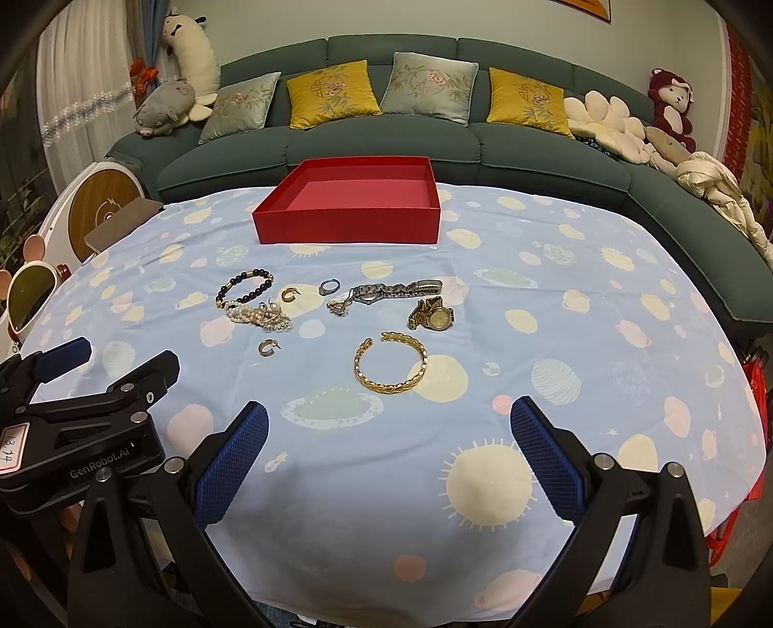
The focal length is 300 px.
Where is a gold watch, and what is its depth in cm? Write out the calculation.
Pixel: (430, 312)
Endpoints: (411, 313), (453, 313)
Apparent size = 453 - 411 = 42 px
True size: about 4.0 cm
Distance from the camera = focal length * true size / apparent size = 300 * 4.0 / 42 = 28.6 cm
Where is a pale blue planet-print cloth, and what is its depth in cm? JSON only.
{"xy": [374, 508], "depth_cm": 15.9}
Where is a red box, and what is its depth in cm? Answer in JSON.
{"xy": [336, 199], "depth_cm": 47.2}
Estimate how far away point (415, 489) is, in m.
0.168
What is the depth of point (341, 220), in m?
0.347
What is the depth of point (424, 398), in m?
0.216
